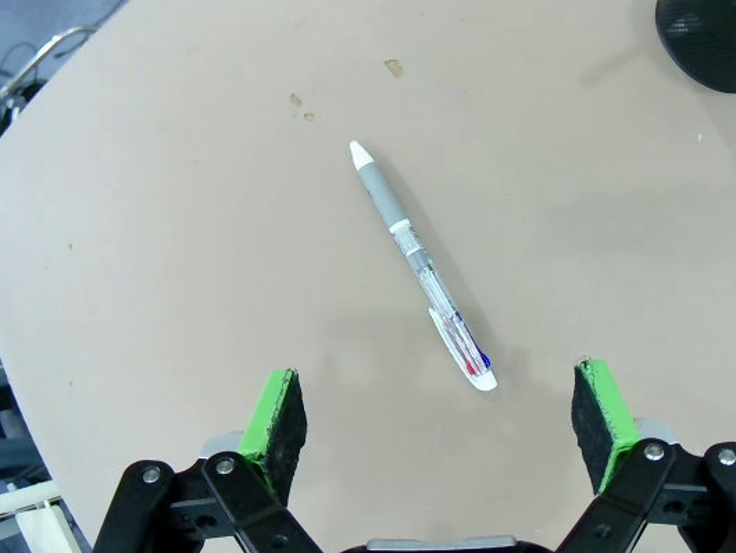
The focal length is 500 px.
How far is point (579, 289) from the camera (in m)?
0.238
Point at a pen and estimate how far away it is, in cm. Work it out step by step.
Location: (472, 361)
Edges: (350, 144), (488, 390)
Span in the image = sqrt((488 - 350)^2 + (390 - 144)^2) = 282 px
True span: about 14.1 cm
Depth = focal length * true span / span in the image = 500 * 14.1 / 282 = 25.0 cm
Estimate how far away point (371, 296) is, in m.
0.252
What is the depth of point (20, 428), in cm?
119.5
